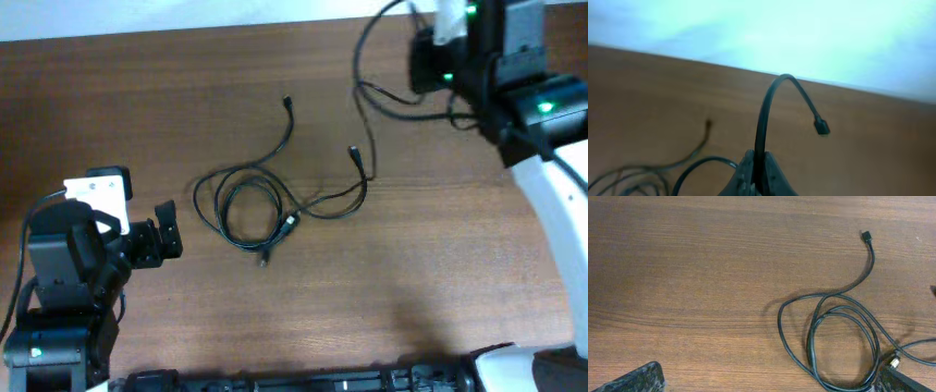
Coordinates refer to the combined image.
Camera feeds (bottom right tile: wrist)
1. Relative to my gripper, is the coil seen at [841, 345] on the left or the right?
Right.
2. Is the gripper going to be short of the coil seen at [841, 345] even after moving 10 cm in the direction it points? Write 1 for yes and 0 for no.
1
